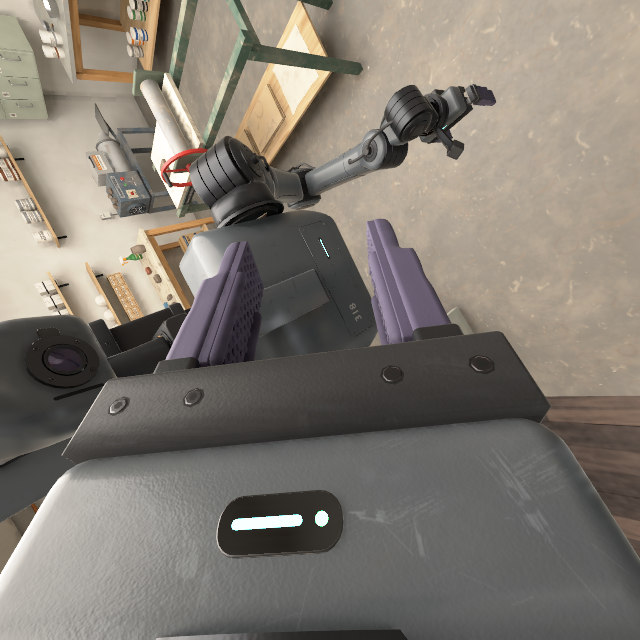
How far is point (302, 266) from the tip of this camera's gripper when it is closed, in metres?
0.385

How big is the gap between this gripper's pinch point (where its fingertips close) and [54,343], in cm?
19.0

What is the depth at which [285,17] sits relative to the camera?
1.970m

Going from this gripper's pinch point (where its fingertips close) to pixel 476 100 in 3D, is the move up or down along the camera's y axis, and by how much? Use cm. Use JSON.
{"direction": "up", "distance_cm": 39.4}

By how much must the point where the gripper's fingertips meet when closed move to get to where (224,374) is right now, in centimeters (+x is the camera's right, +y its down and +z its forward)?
(-1.8, 4.4, -8.1)

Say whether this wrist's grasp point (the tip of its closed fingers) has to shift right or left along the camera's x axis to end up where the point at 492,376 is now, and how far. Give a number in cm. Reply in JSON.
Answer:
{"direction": "right", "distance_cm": 3.8}

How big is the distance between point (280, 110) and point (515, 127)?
141.2 centimetres

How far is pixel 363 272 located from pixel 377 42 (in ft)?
4.428

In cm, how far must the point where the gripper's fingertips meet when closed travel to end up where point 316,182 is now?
67.7

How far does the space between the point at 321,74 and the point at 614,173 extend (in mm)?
1510

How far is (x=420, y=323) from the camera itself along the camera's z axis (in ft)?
0.275

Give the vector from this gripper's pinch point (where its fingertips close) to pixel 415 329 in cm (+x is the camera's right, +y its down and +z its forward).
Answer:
(3.0, 3.4, -6.8)

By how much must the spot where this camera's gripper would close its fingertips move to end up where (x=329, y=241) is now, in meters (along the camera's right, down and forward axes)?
(0.023, -0.119, 0.427)

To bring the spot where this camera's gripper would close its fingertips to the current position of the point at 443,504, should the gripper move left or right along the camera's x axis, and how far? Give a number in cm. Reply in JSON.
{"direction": "right", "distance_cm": 2.2}

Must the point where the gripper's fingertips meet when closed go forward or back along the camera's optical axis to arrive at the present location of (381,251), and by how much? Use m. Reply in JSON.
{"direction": "back", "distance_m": 0.034}

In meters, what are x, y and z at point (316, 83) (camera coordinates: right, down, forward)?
(-0.020, -1.378, 1.754)

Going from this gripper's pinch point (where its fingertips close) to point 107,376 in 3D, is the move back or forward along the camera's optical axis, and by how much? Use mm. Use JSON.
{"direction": "forward", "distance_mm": 71}

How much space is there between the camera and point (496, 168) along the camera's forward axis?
1485mm

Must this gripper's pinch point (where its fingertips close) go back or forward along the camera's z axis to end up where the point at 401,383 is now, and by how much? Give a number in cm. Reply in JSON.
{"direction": "back", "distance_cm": 9.0}

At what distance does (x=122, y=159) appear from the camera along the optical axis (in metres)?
3.244
